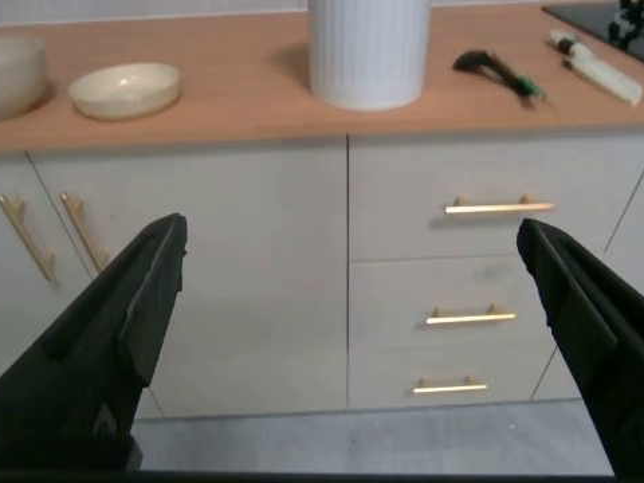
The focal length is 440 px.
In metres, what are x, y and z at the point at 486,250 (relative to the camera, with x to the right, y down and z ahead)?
(0.243, 0.013, 0.645)

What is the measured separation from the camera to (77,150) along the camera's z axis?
0.511m

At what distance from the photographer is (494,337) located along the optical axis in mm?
793

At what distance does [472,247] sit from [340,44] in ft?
1.123

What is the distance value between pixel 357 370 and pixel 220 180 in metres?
0.480

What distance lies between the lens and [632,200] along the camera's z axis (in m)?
0.596

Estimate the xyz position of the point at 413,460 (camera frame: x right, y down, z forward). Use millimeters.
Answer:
(198, 471, 937)

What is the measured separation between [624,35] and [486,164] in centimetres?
38.8

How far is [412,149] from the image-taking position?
0.525m

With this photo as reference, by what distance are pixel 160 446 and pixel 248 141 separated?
0.791 meters

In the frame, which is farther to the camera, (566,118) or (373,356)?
(373,356)

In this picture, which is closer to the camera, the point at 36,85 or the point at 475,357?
the point at 36,85

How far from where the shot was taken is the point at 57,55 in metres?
0.724

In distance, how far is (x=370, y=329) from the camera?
2.474 feet

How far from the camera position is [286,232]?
602mm

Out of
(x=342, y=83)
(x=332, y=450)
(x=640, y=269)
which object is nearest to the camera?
(x=342, y=83)

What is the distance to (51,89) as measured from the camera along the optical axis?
1.970 feet

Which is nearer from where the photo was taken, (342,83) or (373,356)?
(342,83)

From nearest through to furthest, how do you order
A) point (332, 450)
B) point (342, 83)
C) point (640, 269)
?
point (342, 83), point (640, 269), point (332, 450)

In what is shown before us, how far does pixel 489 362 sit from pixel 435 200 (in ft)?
1.419

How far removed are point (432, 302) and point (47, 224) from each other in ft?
1.895

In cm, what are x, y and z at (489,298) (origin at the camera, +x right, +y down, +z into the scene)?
(27.5, 9.4, 71.8)

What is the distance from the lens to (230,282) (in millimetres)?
666
